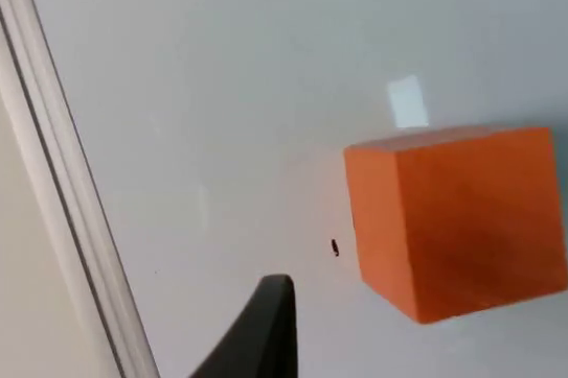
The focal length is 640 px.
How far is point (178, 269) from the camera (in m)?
0.213
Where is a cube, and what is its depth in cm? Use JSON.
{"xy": [459, 216], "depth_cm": 18.0}
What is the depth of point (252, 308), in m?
0.099
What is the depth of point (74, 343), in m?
0.207
